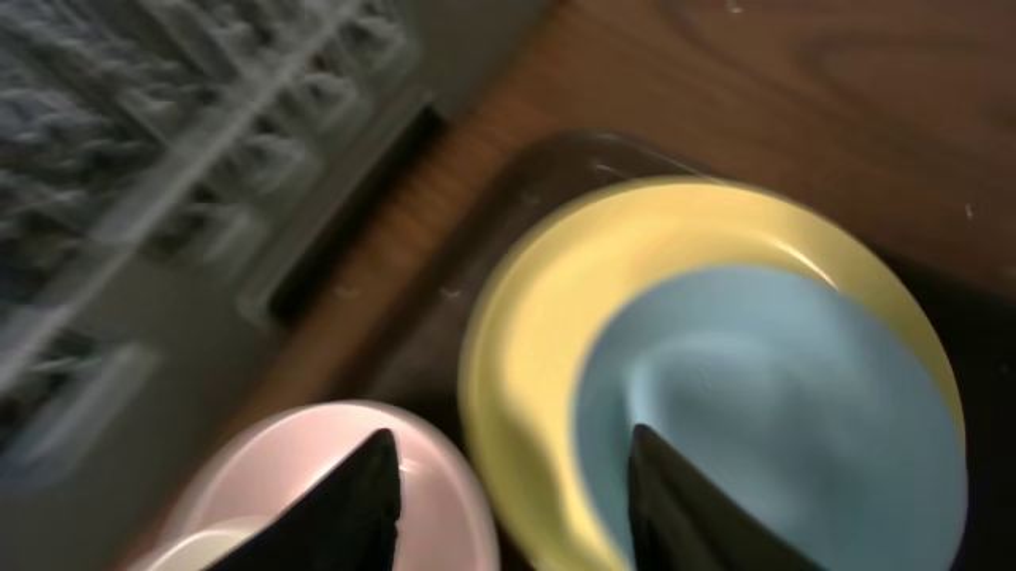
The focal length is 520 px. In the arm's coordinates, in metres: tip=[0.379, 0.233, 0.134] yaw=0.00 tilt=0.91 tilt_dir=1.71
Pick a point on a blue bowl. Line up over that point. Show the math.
Blue bowl: at (746, 362)
Where the gripper would land: (560, 511)
Offset right in the image ≈ 0.083 m
Offset up in the image ≈ 0.058 m
Image right, in the arm's axes = (cos(yaw), sin(yaw)) = (cos(0.00), sin(0.00)) = (1.000, 0.000)
Image up, in the arm's axes = (-sin(yaw), cos(yaw)) = (0.000, 1.000)
Move = offset right × image right + offset up × image up = 0.083 × (1.000, 0.000) + 0.058 × (0.000, 1.000) = (0.083, 0.058) m
Goal = tip + move = (0.379, 0.233) + (0.083, 0.058) = (0.462, 0.291) m
Length of the move = √(0.083² + 0.058²) = 0.101 m
Lined up before moving (within 0.02 m)? 0.101 ≥ 0.02, so no
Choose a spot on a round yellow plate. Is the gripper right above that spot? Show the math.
Round yellow plate: at (651, 229)
Where the gripper would land: (560, 511)
Offset right in the image ≈ 0.050 m
Offset up in the image ≈ 0.124 m
Image right, in the arm's axes = (cos(yaw), sin(yaw)) = (cos(0.00), sin(0.00)) = (1.000, 0.000)
Image up, in the arm's axes = (-sin(yaw), cos(yaw)) = (0.000, 1.000)
Move = offset right × image right + offset up × image up = 0.050 × (1.000, 0.000) + 0.124 × (0.000, 1.000) = (0.050, 0.124) m
Goal = tip + move = (0.379, 0.233) + (0.050, 0.124) = (0.429, 0.357) m
Length of the move = √(0.050² + 0.124²) = 0.134 m
Lined up (within 0.02 m)? 0.134 ≥ 0.02, so no
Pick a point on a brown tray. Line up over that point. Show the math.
Brown tray: at (404, 371)
Where the gripper would land: (560, 511)
Offset right in the image ≈ -0.073 m
Offset up in the image ≈ 0.064 m
Image right, in the arm's axes = (cos(yaw), sin(yaw)) = (cos(0.00), sin(0.00)) = (1.000, 0.000)
Image up, in the arm's axes = (-sin(yaw), cos(yaw)) = (0.000, 1.000)
Move = offset right × image right + offset up × image up = -0.073 × (1.000, 0.000) + 0.064 × (0.000, 1.000) = (-0.073, 0.064) m
Goal = tip + move = (0.379, 0.233) + (-0.073, 0.064) = (0.306, 0.297) m
Length of the move = √((-0.073)² + 0.064²) = 0.097 m
Lined up before moving (within 0.02 m)? 0.097 ≥ 0.02, so no
